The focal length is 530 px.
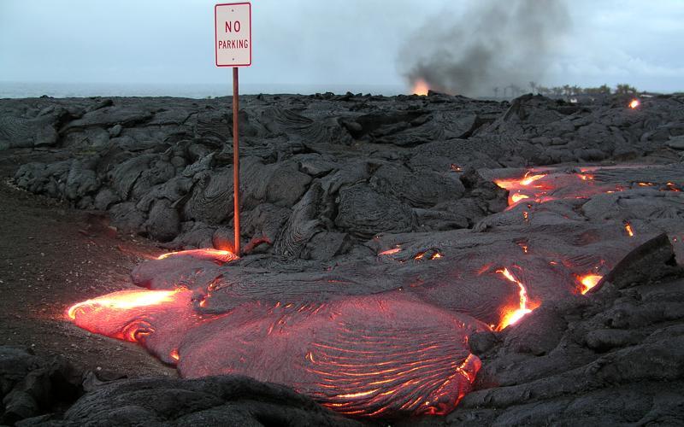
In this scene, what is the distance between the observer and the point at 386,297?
15.1 feet

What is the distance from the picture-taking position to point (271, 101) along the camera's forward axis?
21.8m

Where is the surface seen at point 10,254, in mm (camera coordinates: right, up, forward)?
(-3847, -481, 6184)

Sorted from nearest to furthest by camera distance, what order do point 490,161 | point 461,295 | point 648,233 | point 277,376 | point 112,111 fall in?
point 277,376
point 461,295
point 648,233
point 490,161
point 112,111

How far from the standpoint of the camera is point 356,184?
776cm

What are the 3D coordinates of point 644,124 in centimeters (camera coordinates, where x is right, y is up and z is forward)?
(929, 275, 1638)

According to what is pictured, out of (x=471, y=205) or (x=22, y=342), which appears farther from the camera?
(x=471, y=205)

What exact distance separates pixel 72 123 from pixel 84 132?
1.88 ft

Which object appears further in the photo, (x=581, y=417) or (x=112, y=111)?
(x=112, y=111)

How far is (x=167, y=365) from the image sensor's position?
4.30 m

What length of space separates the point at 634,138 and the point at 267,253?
41.6 ft

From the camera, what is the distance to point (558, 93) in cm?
5138

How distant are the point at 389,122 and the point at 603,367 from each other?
548 inches

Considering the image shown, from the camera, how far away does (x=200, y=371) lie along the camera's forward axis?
393cm

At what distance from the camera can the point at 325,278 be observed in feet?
16.7

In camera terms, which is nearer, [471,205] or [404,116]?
[471,205]

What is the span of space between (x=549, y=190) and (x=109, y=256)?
674 cm

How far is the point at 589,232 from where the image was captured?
575cm

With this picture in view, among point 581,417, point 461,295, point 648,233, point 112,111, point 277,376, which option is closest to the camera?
point 581,417

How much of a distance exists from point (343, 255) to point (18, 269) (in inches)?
144

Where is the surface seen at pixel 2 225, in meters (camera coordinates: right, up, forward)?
(-4.62, -0.17, 7.23)

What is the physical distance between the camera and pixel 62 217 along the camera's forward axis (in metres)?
8.61

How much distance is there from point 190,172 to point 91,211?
193 centimetres
